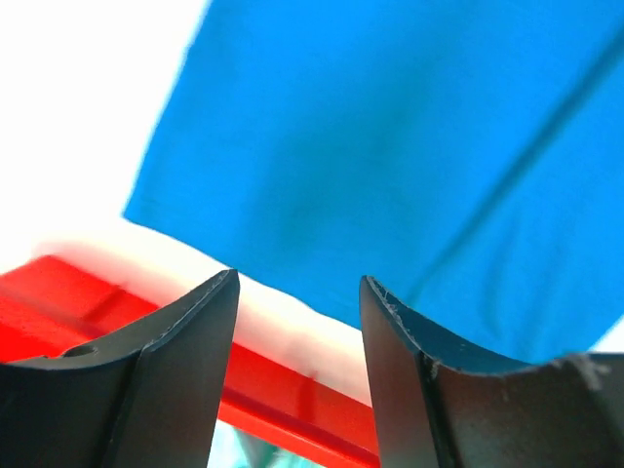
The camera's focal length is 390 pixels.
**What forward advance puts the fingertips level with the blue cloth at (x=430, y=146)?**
Around 10.2 cm forward.

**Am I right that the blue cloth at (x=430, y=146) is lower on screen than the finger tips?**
No.

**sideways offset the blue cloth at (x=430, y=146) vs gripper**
Probably 7.4 cm right.

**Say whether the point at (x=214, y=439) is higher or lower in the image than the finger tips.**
The point at (x=214, y=439) is lower in the image.

